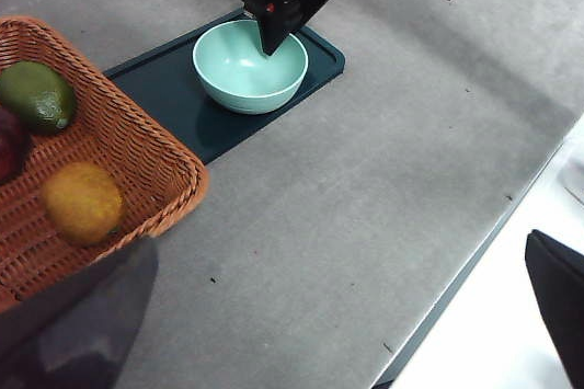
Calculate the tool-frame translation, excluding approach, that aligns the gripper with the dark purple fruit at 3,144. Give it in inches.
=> The sideways and vertical offset from the gripper's axis to the dark purple fruit at 3,144 is 11.1 in left and 3.4 in down.
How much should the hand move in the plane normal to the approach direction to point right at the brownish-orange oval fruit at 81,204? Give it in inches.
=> Move the gripper 8.1 in left and 4.9 in down.
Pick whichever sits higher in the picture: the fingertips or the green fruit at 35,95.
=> In the picture, the green fruit at 35,95 appears higher than the fingertips.
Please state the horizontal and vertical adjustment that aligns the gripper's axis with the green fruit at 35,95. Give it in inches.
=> The in-plane displacement from the gripper axis to the green fruit at 35,95 amounts to 10.8 in left and 2.3 in down.
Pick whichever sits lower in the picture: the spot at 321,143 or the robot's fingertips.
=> In the picture, the robot's fingertips appear lower than the spot at 321,143.
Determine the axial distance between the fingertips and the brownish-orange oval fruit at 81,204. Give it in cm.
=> 24.2 cm.
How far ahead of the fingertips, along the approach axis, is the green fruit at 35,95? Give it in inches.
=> 12.6 in or so.
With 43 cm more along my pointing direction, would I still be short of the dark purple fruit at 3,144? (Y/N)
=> N
